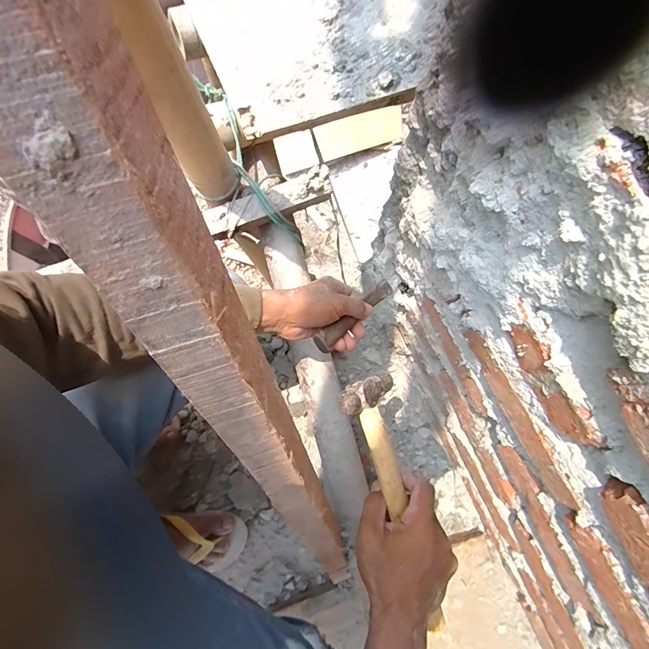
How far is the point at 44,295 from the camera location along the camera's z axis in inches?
11.65

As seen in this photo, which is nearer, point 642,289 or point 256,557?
point 642,289

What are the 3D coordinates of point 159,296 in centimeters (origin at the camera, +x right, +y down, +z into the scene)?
(-5.7, -1.0, 12.4)

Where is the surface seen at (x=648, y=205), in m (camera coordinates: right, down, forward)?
(0.138, -0.051, 0.152)

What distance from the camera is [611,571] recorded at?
0.300m

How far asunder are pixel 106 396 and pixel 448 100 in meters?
0.436

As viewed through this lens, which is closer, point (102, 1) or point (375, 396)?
point (102, 1)

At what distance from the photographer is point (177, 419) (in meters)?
0.674

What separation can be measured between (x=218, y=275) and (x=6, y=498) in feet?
1.335

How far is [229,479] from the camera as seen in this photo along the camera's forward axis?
654mm

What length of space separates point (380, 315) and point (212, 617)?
48.3 cm

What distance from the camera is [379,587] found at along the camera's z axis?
327 mm

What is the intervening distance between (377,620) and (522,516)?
245mm

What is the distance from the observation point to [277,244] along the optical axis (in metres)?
0.564

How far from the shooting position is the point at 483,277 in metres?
0.287

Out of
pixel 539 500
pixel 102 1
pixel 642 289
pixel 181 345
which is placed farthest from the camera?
pixel 539 500

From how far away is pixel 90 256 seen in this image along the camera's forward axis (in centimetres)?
10.8

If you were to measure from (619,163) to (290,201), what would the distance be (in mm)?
413

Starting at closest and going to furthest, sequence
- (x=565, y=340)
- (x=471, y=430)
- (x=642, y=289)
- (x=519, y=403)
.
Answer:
(x=642, y=289)
(x=565, y=340)
(x=519, y=403)
(x=471, y=430)

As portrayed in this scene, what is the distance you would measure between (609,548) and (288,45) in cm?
68.6

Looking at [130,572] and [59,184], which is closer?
[59,184]

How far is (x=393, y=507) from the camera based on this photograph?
36.3 centimetres

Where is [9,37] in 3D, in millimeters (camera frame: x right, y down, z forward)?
(-62, -57, 71)
